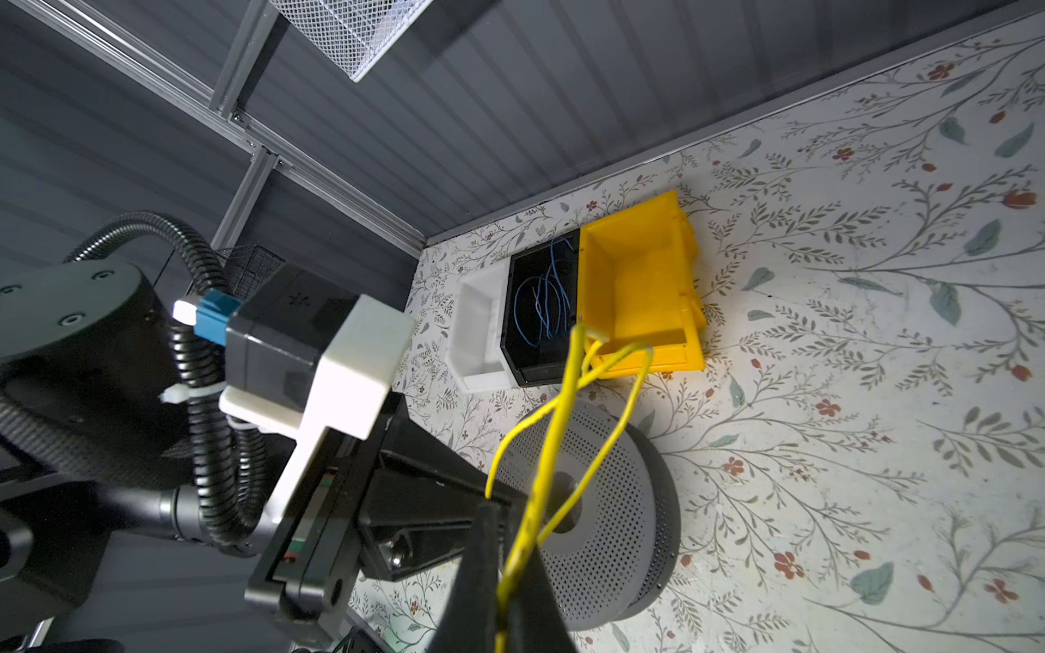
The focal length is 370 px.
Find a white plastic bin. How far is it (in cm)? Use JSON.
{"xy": [477, 361], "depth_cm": 62.0}
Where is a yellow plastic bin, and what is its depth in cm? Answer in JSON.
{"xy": [637, 295], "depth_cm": 47.5}
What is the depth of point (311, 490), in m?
0.148
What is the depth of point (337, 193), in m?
0.833
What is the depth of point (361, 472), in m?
0.154
